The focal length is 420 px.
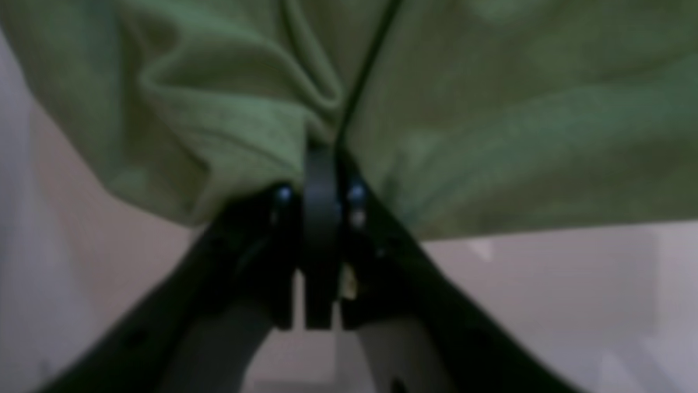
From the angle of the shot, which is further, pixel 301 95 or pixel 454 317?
pixel 301 95

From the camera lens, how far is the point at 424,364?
6.6 centimetres

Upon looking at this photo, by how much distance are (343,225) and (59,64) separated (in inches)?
3.95

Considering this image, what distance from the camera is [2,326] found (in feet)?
0.51

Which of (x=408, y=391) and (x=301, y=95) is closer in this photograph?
(x=408, y=391)

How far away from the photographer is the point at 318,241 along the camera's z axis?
0.10 m

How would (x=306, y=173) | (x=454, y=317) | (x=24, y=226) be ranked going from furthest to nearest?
(x=24, y=226)
(x=306, y=173)
(x=454, y=317)

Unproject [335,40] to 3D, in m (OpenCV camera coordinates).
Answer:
(-0.004, -0.046, 0.126)

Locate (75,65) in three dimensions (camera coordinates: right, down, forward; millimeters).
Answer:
(-83, -40, 121)

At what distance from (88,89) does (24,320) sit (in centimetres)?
9.9

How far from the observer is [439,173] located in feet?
0.44

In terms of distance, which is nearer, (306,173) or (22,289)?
(306,173)

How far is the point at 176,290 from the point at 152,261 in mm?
83

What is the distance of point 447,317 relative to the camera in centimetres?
6.7

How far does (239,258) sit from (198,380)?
23 millimetres

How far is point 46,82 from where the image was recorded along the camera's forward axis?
12.1 cm

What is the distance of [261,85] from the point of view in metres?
0.12

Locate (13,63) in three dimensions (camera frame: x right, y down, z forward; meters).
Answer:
(-0.115, -0.046, 0.134)

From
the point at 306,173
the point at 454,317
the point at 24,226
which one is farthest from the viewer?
the point at 24,226

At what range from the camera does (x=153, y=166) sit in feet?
0.42

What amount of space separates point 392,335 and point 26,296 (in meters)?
0.15

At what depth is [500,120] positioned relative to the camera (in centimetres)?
13.6

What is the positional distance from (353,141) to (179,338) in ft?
0.28
